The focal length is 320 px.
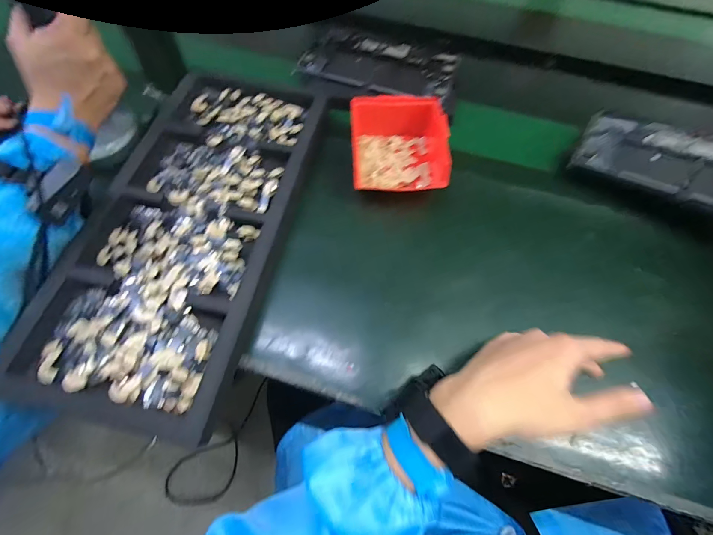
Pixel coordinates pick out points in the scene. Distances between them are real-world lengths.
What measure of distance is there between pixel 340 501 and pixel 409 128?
1.544 feet

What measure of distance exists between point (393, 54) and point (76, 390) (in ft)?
2.197

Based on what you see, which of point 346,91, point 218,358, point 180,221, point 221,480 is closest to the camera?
point 218,358

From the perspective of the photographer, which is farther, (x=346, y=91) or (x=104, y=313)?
(x=346, y=91)

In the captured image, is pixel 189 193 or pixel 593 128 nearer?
pixel 189 193

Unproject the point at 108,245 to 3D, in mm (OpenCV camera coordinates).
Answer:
(-299, -26, 390)

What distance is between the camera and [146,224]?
40.2cm

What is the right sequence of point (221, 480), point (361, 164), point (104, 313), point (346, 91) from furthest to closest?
point (221, 480), point (346, 91), point (361, 164), point (104, 313)

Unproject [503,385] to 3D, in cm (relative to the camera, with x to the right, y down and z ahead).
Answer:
(10.9, 8.7, 23.9)

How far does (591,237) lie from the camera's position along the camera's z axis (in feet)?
1.458

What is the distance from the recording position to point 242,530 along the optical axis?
0.242 meters

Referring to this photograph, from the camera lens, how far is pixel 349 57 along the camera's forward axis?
58.8 centimetres

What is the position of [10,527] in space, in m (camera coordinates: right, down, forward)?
(-0.922, 0.691, 0.862)

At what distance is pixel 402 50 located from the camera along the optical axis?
59.3 centimetres

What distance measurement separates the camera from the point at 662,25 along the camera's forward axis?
797 mm

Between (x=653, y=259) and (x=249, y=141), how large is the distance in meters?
0.566

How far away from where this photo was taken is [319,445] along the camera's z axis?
25.9 cm

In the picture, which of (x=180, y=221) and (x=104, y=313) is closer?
(x=104, y=313)

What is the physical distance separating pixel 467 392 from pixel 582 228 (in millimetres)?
340

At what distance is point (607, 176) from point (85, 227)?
0.676 m

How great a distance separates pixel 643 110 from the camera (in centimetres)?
61.4

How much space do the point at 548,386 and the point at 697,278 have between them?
335 millimetres

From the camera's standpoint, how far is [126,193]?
0.393 metres
